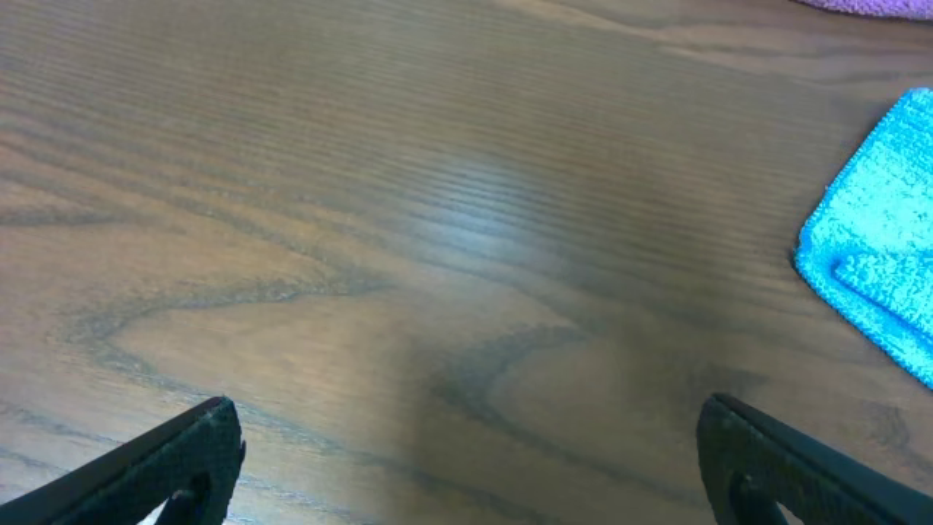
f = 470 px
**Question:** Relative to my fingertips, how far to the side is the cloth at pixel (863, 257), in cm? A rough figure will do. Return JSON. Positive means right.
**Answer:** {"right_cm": 18}

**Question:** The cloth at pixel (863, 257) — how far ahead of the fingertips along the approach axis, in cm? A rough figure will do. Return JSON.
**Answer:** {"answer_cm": 12}

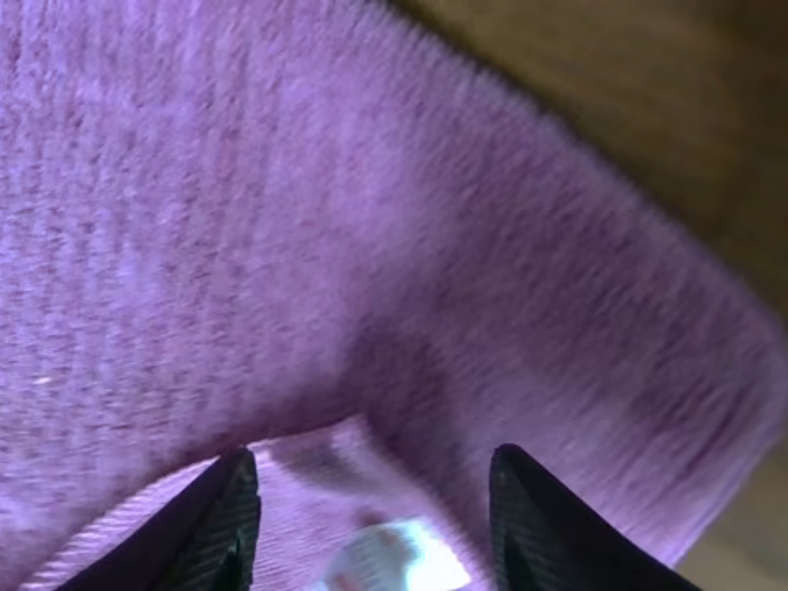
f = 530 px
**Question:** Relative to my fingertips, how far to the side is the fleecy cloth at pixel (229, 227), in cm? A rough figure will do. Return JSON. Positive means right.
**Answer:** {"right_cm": -3}

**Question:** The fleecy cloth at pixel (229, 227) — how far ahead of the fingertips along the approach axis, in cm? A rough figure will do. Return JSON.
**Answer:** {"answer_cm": 5}

